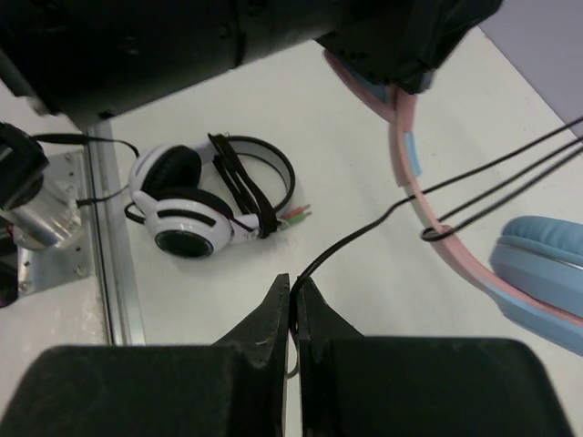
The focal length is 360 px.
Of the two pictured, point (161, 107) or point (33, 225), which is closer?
point (33, 225)

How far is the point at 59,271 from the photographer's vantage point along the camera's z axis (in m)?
0.43

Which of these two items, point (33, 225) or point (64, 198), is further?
point (64, 198)

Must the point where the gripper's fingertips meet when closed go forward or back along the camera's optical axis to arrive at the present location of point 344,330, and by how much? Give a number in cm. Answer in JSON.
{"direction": "back", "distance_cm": 6.2}

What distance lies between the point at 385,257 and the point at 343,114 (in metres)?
0.25

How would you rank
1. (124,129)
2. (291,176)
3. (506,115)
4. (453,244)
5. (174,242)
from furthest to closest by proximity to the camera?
(506,115) > (124,129) > (291,176) > (174,242) > (453,244)

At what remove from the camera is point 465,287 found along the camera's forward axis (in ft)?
1.46

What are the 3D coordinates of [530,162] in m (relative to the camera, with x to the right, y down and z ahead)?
(0.356, -0.089, 0.538)

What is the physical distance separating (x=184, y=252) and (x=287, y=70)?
372 mm

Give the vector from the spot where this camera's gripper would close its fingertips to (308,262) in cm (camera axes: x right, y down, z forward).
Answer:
(1.8, 2.9, 30.7)

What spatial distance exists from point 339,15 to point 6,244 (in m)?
0.50

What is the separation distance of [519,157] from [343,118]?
27.5 cm

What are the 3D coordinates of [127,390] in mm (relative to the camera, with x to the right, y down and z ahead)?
(-15, 15, 31)

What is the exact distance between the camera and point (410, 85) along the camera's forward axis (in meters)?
0.14

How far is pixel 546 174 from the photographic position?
1.735 ft

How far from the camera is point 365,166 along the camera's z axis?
526mm

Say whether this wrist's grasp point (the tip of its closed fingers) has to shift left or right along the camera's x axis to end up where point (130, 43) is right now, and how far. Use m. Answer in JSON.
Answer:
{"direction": "left", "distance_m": 0.033}

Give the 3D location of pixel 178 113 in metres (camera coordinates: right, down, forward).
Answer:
(-0.185, -0.170, 0.561)

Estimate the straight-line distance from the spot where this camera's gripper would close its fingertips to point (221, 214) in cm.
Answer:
26.6

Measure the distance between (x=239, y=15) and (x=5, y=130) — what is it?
1.179 ft

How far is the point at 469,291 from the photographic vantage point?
17.46 inches

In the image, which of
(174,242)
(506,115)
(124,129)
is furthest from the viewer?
(506,115)

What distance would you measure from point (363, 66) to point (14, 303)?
0.48 m

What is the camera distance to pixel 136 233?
1.532ft

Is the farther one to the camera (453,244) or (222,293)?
(222,293)

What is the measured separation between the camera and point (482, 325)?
1.395ft

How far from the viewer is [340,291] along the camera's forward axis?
439 mm
